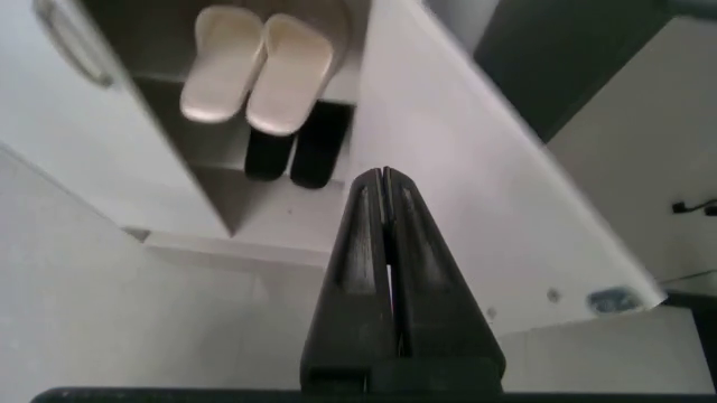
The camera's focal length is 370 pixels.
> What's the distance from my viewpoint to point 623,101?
About 34.4 centimeters
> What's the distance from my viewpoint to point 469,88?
About 23.6 centimeters
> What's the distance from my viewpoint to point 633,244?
About 64.9 centimeters
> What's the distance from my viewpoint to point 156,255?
About 99.4 centimeters
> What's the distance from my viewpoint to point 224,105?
About 45.5 centimeters
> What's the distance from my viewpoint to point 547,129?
About 39.7 centimeters
